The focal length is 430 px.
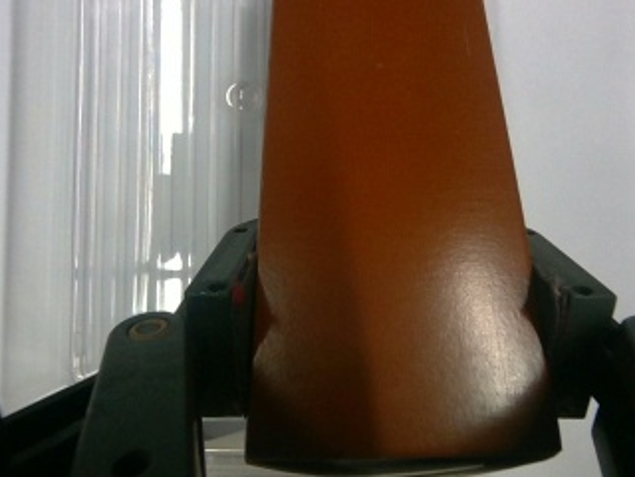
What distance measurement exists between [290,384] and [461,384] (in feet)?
0.102

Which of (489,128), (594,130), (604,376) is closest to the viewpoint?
(604,376)

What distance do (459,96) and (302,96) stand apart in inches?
1.42

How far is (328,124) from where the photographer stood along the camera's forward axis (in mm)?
97

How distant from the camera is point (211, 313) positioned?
0.245 ft

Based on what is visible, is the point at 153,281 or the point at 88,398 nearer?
the point at 88,398

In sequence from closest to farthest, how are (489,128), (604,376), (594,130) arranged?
(604,376), (489,128), (594,130)

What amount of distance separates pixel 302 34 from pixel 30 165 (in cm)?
15.8

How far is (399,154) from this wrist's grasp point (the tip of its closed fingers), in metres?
0.027

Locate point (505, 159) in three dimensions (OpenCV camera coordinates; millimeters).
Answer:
(41, -17, 92)

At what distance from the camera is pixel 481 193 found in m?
0.089

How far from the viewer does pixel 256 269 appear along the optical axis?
0.089 metres

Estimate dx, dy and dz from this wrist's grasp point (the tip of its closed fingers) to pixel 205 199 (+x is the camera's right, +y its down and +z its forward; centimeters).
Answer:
(-6.5, -1.9, 8.4)

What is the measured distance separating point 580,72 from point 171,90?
18.5 cm

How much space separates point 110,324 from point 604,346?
0.190m

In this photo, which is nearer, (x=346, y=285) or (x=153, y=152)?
(x=346, y=285)

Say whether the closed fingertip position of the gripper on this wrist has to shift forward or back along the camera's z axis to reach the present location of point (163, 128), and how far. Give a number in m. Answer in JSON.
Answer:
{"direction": "forward", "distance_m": 0.087}

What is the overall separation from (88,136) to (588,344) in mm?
209

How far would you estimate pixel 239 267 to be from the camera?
0.083 m

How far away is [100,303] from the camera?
19.7cm

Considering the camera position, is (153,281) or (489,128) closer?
(489,128)

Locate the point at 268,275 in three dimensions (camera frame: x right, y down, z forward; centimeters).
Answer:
(-1.0, 0.7, 8.7)

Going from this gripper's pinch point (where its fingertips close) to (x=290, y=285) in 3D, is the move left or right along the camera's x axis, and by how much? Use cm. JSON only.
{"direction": "left", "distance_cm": 2.1}

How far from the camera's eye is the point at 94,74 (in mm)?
202

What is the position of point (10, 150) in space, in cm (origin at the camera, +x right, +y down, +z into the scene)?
(-14.0, -4.0, 20.3)

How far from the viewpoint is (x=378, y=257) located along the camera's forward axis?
8.6 centimetres

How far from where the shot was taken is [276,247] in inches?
3.48
